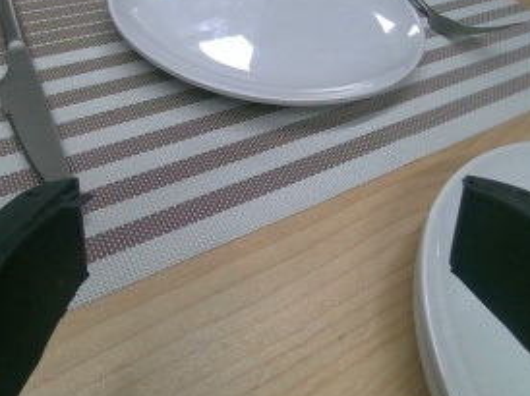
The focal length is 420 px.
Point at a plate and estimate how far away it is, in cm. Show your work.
Location: (260, 18)
Edges: (115, 23), (420, 23)
Size in the image = 420 - 115 = 305 px
Real size ≈ 19.4 cm
Depth = focal length × real size / size in the image = 420 × 19.4 / 305 = 26.7 cm
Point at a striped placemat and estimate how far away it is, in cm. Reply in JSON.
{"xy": [200, 165], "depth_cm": 19.7}
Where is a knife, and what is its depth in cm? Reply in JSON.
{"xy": [22, 95], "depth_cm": 20.9}
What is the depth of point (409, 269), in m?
0.174
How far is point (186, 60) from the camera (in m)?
0.223
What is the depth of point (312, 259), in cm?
17.2
